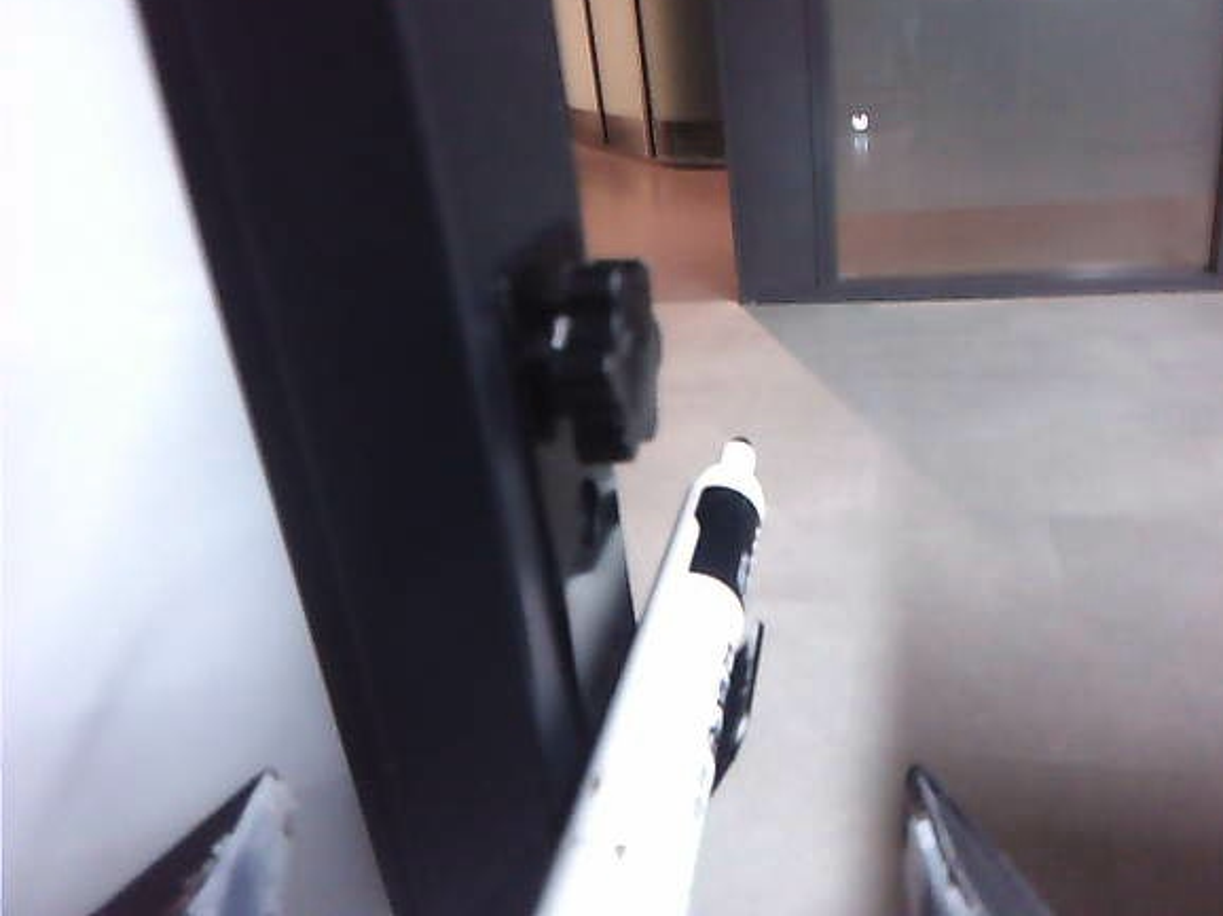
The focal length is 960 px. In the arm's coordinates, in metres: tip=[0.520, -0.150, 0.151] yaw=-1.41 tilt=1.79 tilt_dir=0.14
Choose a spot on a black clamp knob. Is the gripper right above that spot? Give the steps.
Black clamp knob: pixel (593, 356)
Where the gripper would land: (617, 909)
Offset right in the image ≈ 0.001 m
Offset up in the image ≈ 0.029 m
Image right, in the arm's axes = (cos(yaw), sin(yaw)) = (cos(-1.41), sin(-1.41)) = (0.160, -0.987)
Image up, in the arm's axes = (-sin(yaw), cos(yaw)) = (0.987, 0.160)
Move = offset right × image right + offset up × image up = 0.001 × (0.160, -0.987) + 0.029 × (0.987, 0.160) = (0.029, 0.004) m
New position = tip + move = (0.520, -0.150) + (0.029, 0.004) = (0.549, -0.146) m
Length of the move = √(0.029² + 0.004²) = 0.029 m
Lined up (within 0.02 m)? 0.029 ≥ 0.02, so no
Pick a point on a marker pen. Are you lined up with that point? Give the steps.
Marker pen: pixel (676, 697)
Where the gripper would land: (617, 909)
Offset right in the image ≈ 0.005 m
Offset up in the image ≈ 0.033 m
Image right, in the arm's axes = (cos(yaw), sin(yaw)) = (cos(-1.41), sin(-1.41)) = (0.160, -0.987)
Image up, in the arm's axes = (-sin(yaw), cos(yaw)) = (0.987, 0.160)
Move = offset right × image right + offset up × image up = 0.005 × (0.160, -0.987) + 0.033 × (0.987, 0.160) = (0.033, 0.000) m
New position = tip + move = (0.520, -0.150) + (0.033, 0.000) = (0.553, -0.150) m
Length of the move = √(0.033² + 0.000²) = 0.033 m
Lined up (within 0.02 m)? 0.033 ≥ 0.02, so no
